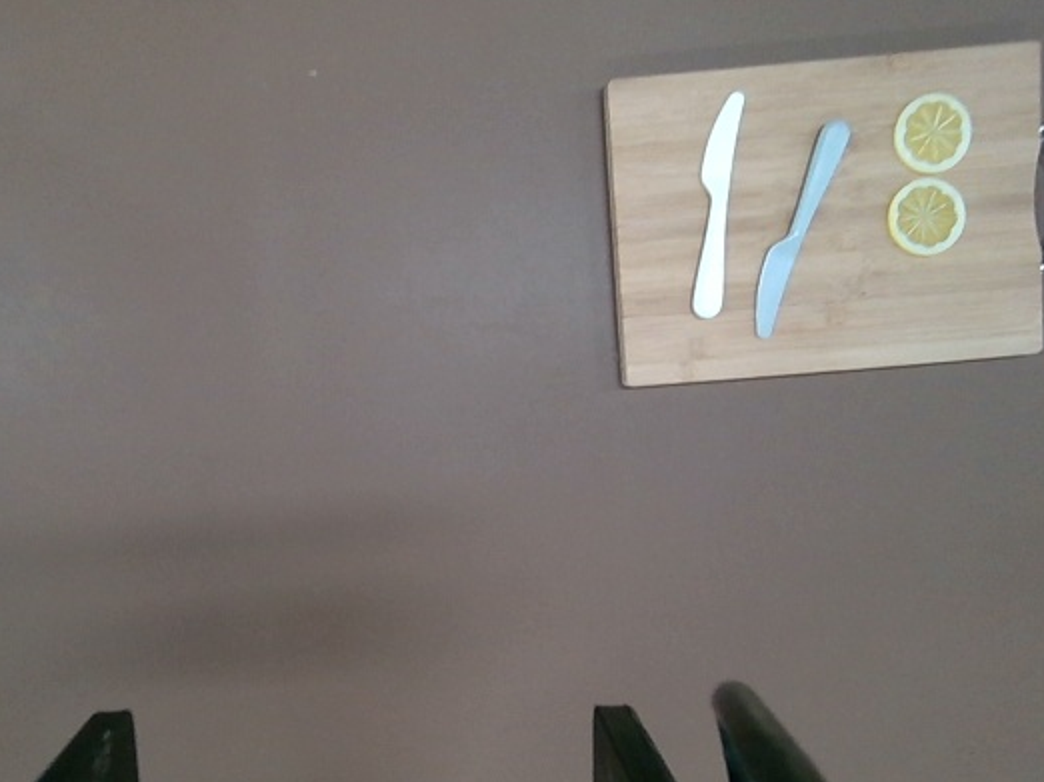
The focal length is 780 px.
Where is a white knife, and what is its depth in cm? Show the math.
Position in the image: (719, 155)
Edge pixels: (703, 317), (726, 98)
Size in pixels = sqrt((726 - 703)^2 + (317 - 98)^2) = 220 px
Actual size: about 16.8 cm
Depth = focal length * actual size / size in pixels = 780 * 16.8 / 220 = 59.6 cm
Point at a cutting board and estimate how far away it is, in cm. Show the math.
Position in the image: (865, 305)
Edge pixels: (818, 61), (843, 368)
Size in pixels = sqrt((843 - 818)^2 + (368 - 61)^2) = 308 px
Actual size: about 23.6 cm
Depth = focal length * actual size / size in pixels = 780 * 23.6 / 308 = 59.8 cm
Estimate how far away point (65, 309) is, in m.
0.632
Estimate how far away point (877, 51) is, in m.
0.598
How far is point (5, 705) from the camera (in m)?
0.658
